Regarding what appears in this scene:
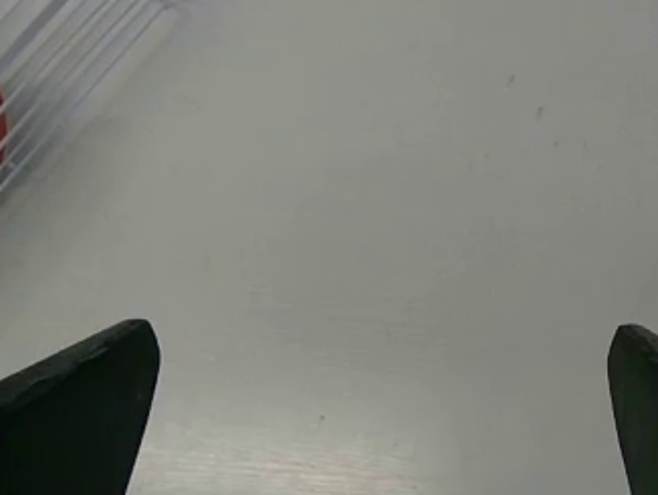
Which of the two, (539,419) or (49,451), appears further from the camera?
(539,419)

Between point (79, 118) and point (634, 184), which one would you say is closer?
point (634, 184)

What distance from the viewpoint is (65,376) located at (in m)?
0.12

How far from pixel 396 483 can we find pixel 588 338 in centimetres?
15.2

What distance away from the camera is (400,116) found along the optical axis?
597mm

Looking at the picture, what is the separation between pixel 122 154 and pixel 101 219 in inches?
2.25

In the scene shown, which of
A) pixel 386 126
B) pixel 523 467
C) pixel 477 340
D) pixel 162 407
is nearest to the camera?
pixel 523 467

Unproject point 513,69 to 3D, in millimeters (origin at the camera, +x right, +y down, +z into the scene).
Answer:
(139, -134, 586)

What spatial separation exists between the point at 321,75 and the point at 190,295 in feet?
0.66

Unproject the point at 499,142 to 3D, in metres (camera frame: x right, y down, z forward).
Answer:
(0.124, -0.076, 0.566)

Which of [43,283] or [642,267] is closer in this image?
[642,267]

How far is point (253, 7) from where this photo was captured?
67.9cm

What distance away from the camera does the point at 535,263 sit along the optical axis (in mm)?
523

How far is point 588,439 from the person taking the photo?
1.544ft

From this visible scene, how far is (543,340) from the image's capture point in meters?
0.50

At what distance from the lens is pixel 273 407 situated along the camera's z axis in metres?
0.54

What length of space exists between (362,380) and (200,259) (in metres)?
0.16

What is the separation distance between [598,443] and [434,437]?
101 millimetres

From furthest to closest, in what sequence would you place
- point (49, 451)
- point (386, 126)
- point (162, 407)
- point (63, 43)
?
point (63, 43) → point (386, 126) → point (162, 407) → point (49, 451)

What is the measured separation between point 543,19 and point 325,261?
25.2 cm

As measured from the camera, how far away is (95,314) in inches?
23.76

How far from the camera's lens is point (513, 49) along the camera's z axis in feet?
1.94

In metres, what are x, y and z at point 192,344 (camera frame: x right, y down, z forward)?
(-0.095, 0.068, 0.571)
